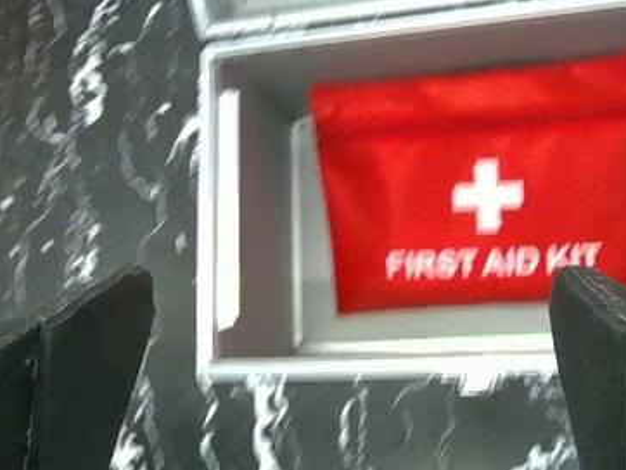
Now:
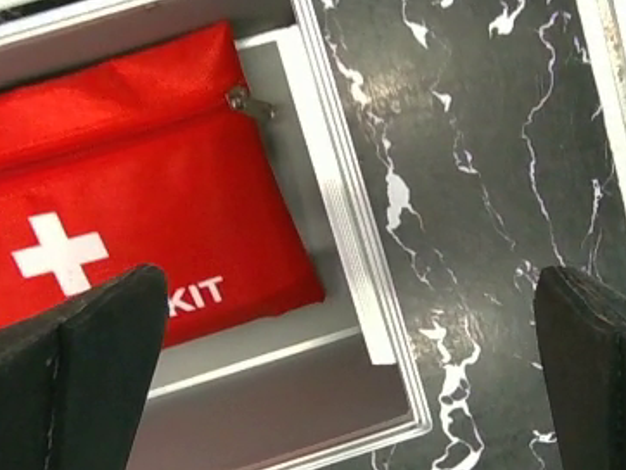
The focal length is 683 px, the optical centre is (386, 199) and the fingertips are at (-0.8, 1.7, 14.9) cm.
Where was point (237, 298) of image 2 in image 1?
[606, 266]
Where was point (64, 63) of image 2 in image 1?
[542, 54]
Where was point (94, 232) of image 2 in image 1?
[518, 184]
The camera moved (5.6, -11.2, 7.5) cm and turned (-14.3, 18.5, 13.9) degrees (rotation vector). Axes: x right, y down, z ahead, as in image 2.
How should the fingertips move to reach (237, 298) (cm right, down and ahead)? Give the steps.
In image 1: (606, 266)
Lens distortion: small
Corrected for the turn = (606, 266) rotated by (14.3, -18.5, -13.9) degrees = (369, 69)
Shift in y = 69 - 298 = -229 px
Pixels from centre = 69 - 199 = -130 px
Depth = (focal length * move down - pixels from centre * move ahead) / shift = (683 * (-11.2) - (-130) * 7.5) / (-229) = (-7649.6 - (-975)) / (-229) = -6674.6 / (-229) = 29.1 cm
Right of the camera = (x - centre x) * depth / focal length = (237 - 386) * 29.1 / 683 = -6.3 cm
Down from the camera = (y - centre y) * depth / focal length = (298 - 199) * 29.1 / 683 = 4.2 cm
From the fingertips = (right, down, depth) - fingertips = (-6.3, 4.2, 29.1) - (-0.8, 1.7, 14.9) = (-5.5, 2.5, 14.2) cm
Between the fingers? no
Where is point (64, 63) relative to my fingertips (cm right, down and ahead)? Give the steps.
In image 1: (542, 54)
Lens distortion: small
Corrected for the turn = (542, 54) rotated by (14.3, -18.5, -13.9) degrees = (259, -144)
Shift in y = -144 - 63 = -207 px
Pixels from centre = -144 - 199 = -343 px
Depth = (focal length * move down - pixels from centre * move ahead) / shift = (683 * (-11.2) - (-343) * 7.5) / (-207) = (-7649.6 - (-2572.5)) / (-207) = -5077.1 / (-207) = 24.5 cm
Right of the camera ~ -11.7 cm
Down from the camera ~ -5.0 cm
From the fingertips = (right, down, depth) - fingertips = (-11.7, -5.0, 24.5) - (-0.8, 1.7, 14.9) = (-10.9, -6.7, 9.6) cm
Between the fingers? no
